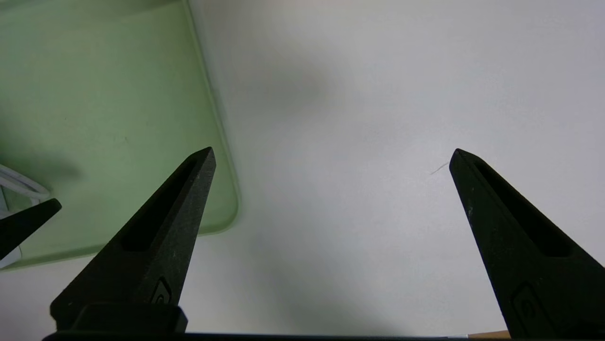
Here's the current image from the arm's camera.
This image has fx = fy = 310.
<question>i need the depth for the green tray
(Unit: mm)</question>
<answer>~315 mm.</answer>
